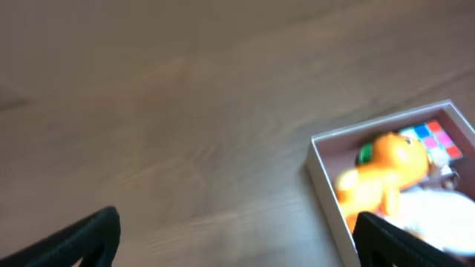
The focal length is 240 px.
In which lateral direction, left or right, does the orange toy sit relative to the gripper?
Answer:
Relative to the end effector, the orange toy falls on the right.
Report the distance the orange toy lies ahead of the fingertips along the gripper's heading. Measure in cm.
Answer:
In the pointing direction, the distance still to close between the jaws and the orange toy is 16.7 cm.
